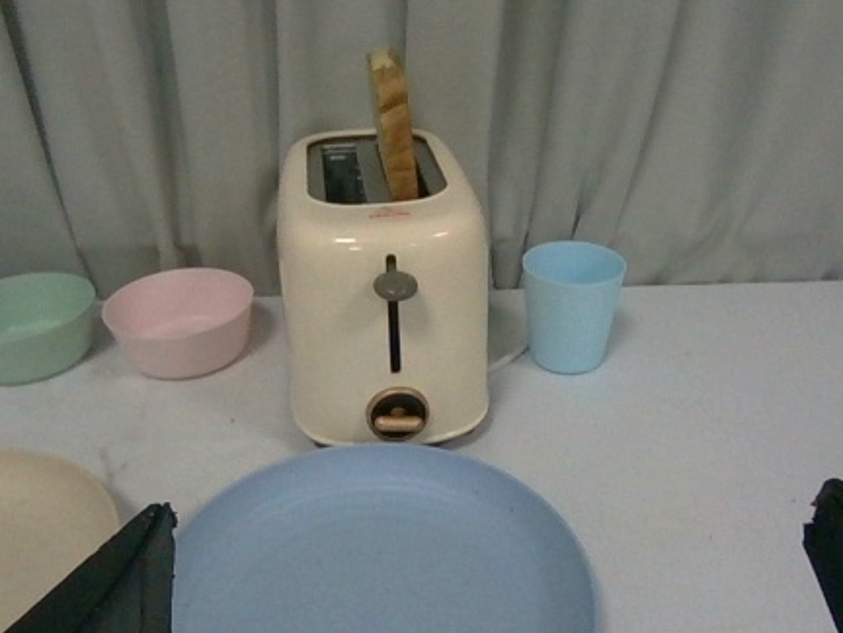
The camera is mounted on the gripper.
Query: Compared with the jaws, is the light blue plate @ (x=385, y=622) on the left or the right?
Result: Left.
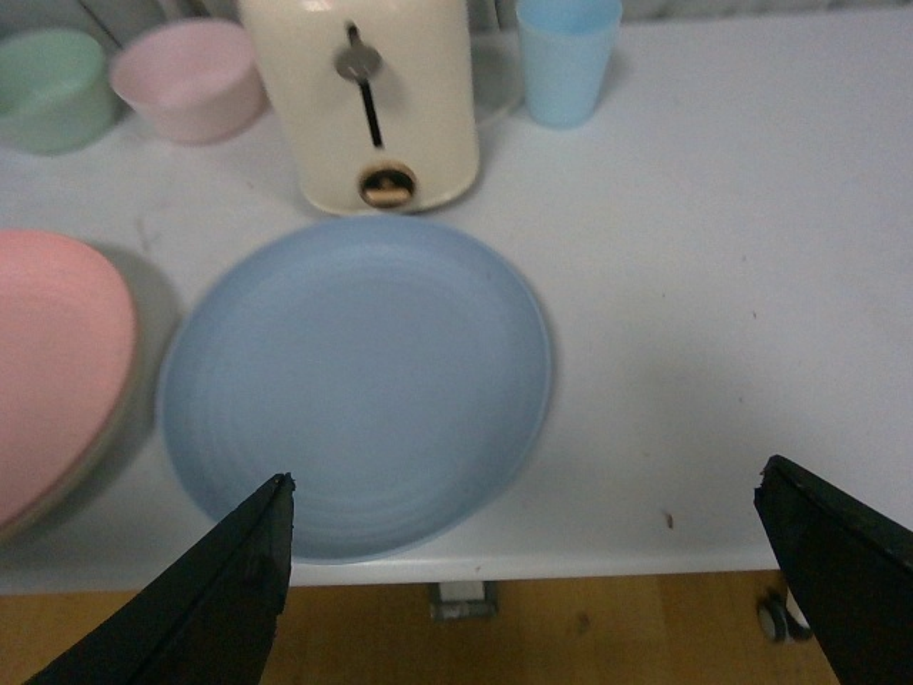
Query: Compared with the jaws, is the light blue plate @ (x=368, y=357) on the left or the right?
Result: Left.
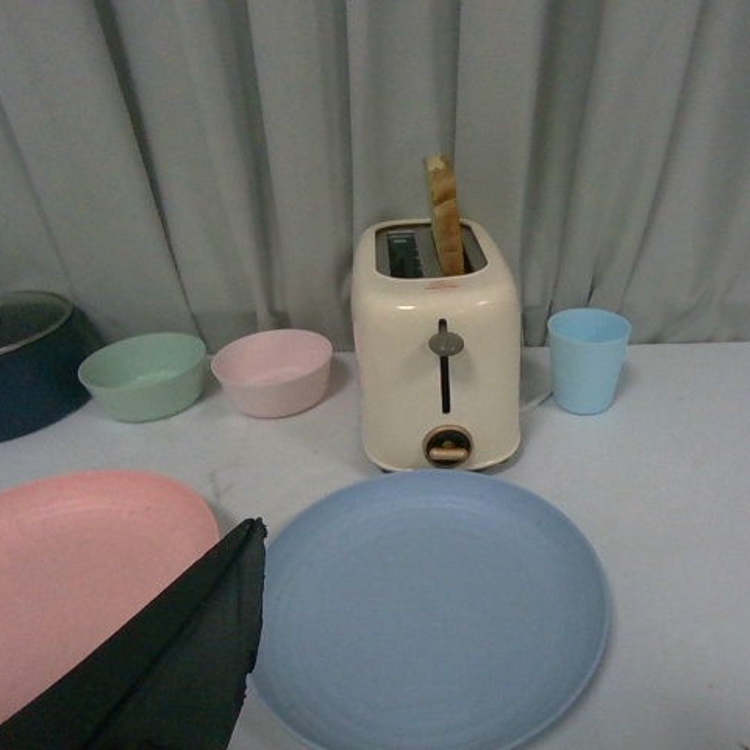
Query: Compared with the jaws, is the light blue plate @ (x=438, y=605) on the left or the right?
Result: Left.
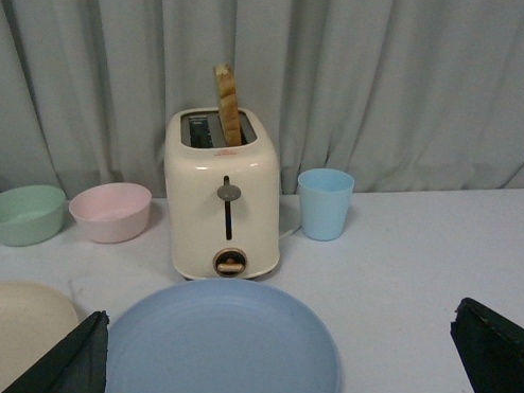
Query: Compared with the jaws, is the light blue plate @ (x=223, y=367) on the left or the right?
Result: Left.
